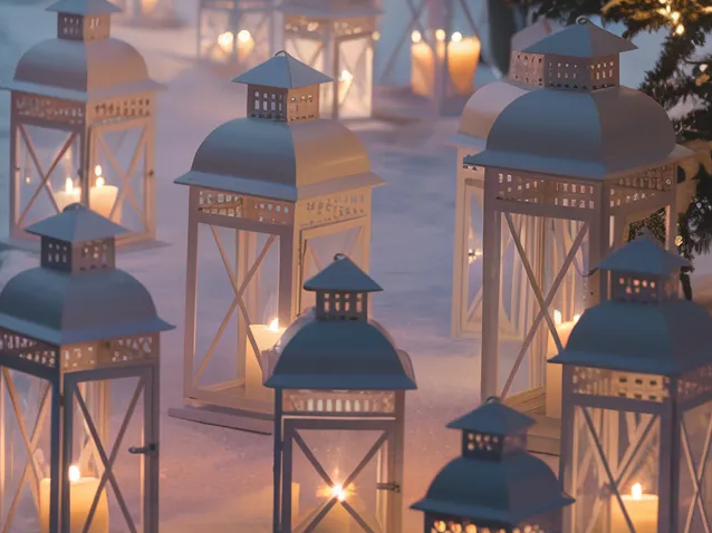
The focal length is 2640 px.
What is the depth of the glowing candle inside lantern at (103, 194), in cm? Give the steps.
Edge pixels: (101, 166), (92, 210)
Real span ≈ 18.8 cm
Span in pixels = √((101 - 92)² + (210 - 166)²) = 45 px
Depth = focal length × real span / span in pixels = 2640 × 18.8 / 45 = 1102.9 cm
